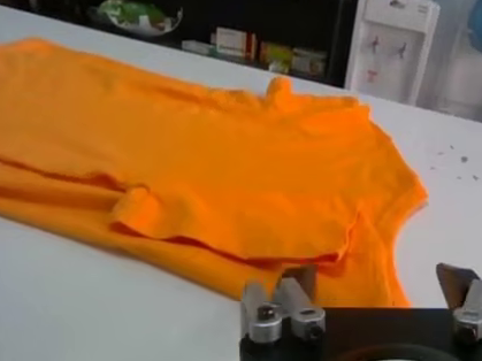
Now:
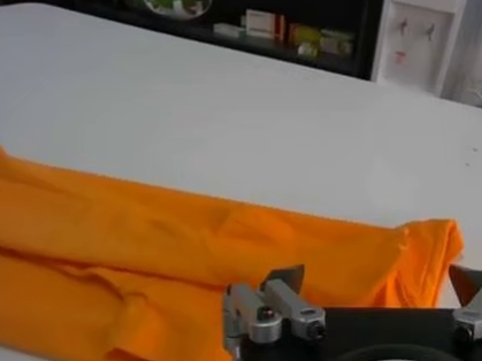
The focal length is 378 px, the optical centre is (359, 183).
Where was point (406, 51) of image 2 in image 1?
[378, 70]
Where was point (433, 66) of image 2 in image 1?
[405, 85]
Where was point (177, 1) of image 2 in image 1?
[144, 17]
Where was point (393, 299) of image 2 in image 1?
hidden
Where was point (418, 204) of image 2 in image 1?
hidden
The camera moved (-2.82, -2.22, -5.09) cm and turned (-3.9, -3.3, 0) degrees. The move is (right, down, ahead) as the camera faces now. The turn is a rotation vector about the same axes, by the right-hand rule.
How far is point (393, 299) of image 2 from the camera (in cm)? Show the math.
Same point in image 1: hidden, so can't triangulate
Estimated depth ≈ 28.2 cm
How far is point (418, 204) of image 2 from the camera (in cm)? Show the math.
Same point in image 1: hidden, so can't triangulate
Estimated depth ≈ 38.5 cm
